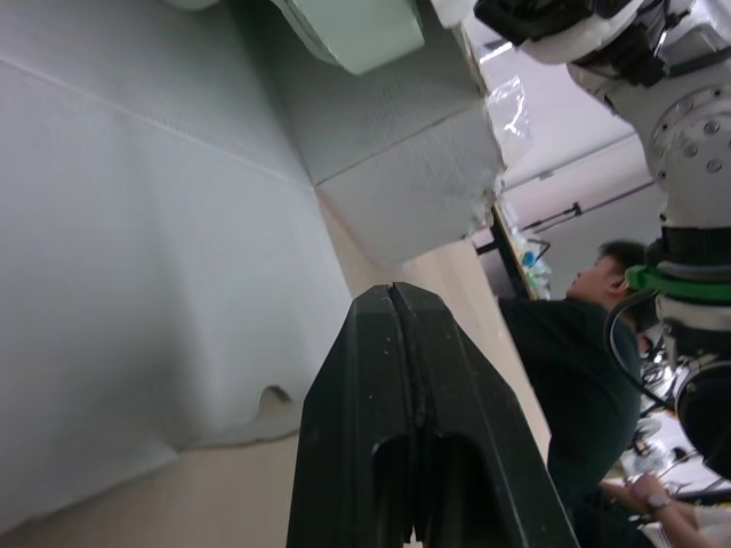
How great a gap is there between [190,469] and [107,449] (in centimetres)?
1.8

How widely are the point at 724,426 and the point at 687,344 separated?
1.98 inches

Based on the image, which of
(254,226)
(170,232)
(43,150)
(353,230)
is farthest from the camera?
(353,230)

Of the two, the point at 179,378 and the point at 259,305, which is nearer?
the point at 179,378

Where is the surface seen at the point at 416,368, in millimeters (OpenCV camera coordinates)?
(8, 14, 64)

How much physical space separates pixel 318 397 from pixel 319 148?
0.523 feet

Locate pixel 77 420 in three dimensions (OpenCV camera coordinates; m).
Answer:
(-0.046, 0.024, 0.072)

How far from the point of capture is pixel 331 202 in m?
0.21

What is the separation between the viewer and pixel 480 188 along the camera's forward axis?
20.6 cm

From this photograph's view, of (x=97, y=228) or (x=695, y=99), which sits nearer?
(x=97, y=228)

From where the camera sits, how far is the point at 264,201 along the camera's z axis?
0.15 metres

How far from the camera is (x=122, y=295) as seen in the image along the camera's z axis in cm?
8.7

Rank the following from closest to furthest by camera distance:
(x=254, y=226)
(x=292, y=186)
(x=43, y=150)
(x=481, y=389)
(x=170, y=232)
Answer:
(x=481, y=389), (x=43, y=150), (x=170, y=232), (x=254, y=226), (x=292, y=186)

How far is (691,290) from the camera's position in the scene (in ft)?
0.77

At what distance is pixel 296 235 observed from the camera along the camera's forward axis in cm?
17.0

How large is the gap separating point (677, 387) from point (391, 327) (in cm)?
27.5

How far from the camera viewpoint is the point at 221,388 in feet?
0.33

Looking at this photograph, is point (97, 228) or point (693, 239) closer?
point (97, 228)

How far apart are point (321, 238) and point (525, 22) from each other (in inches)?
4.57

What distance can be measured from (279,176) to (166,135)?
2.42 inches

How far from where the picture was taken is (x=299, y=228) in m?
0.18

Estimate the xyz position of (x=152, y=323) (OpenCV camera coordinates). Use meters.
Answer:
(-0.043, 0.011, 0.091)

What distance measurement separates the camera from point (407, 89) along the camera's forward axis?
190 mm
